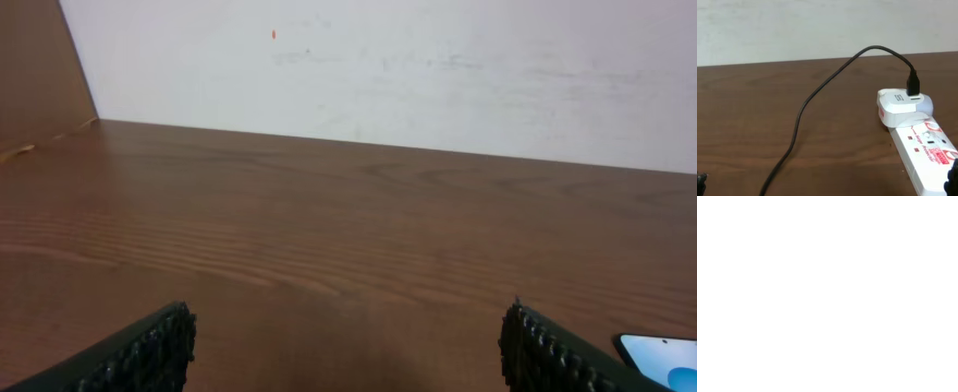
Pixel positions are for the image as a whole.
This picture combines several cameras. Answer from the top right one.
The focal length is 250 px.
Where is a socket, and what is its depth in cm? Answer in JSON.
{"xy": [923, 151], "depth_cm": 29.9}
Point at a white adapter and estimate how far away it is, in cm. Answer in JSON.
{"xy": [900, 102], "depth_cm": 33.5}
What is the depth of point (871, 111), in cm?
42.2
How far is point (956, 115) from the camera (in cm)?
39.9
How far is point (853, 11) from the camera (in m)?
0.565
